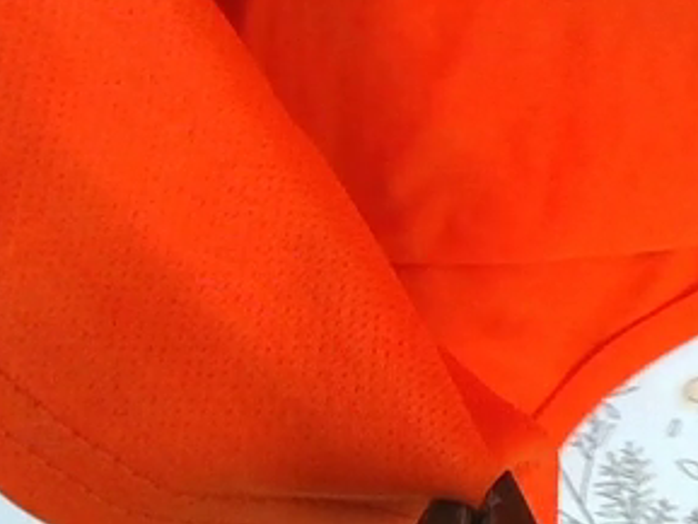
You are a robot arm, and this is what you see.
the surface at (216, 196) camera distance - 14.1 cm
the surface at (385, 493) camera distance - 14.5 cm
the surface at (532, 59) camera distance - 22.9 cm
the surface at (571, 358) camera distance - 25.9 cm
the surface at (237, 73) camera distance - 13.8 cm
